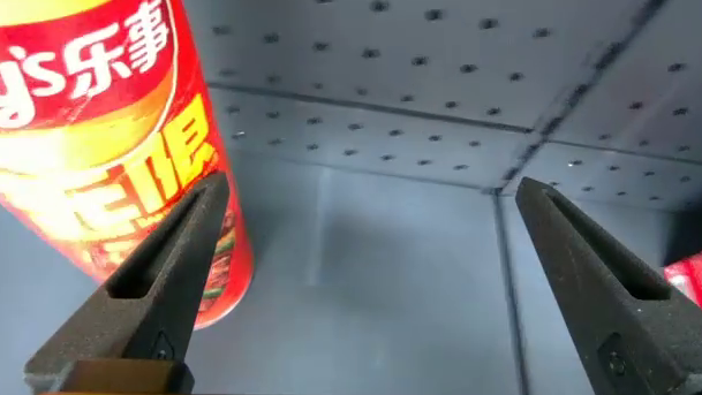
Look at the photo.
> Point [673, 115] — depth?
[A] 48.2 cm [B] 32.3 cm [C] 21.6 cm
C
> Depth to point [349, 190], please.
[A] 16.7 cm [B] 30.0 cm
B
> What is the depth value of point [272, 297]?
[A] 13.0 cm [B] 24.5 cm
B
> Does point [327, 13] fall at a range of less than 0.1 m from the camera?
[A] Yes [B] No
B
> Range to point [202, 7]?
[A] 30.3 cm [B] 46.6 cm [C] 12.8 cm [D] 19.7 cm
D
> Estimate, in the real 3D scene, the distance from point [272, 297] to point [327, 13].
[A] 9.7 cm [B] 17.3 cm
B
